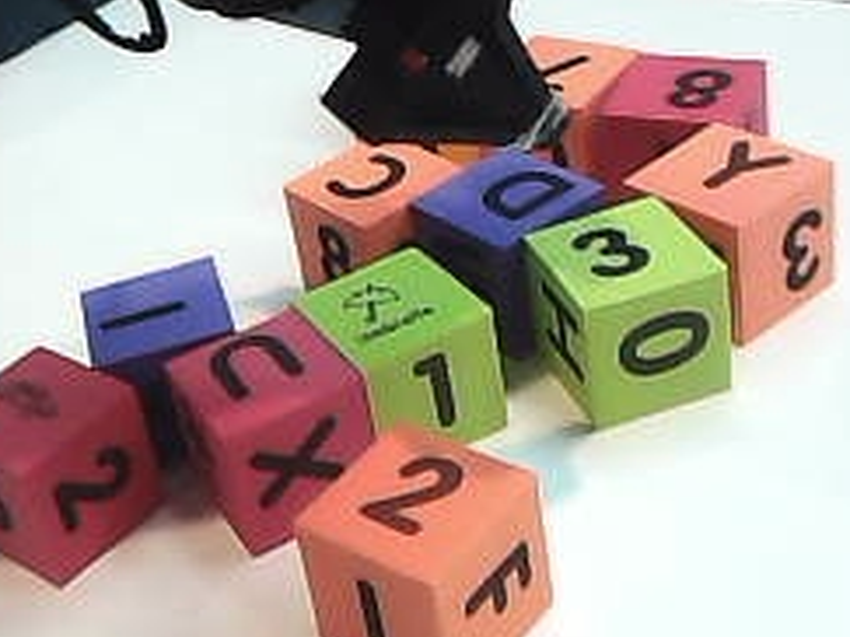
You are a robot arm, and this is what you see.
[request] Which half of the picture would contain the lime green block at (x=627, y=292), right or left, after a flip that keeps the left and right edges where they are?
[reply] Right.
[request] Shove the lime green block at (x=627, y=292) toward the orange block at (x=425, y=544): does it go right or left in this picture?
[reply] Left.
